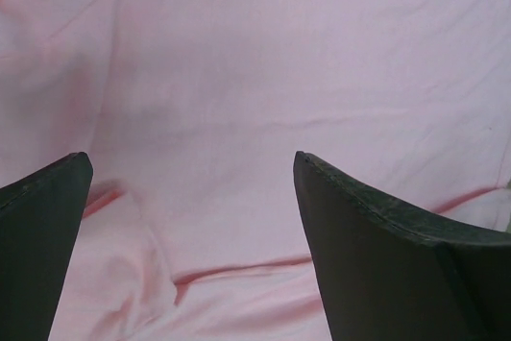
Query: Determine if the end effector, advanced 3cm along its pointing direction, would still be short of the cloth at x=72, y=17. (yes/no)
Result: yes
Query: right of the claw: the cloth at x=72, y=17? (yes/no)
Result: no
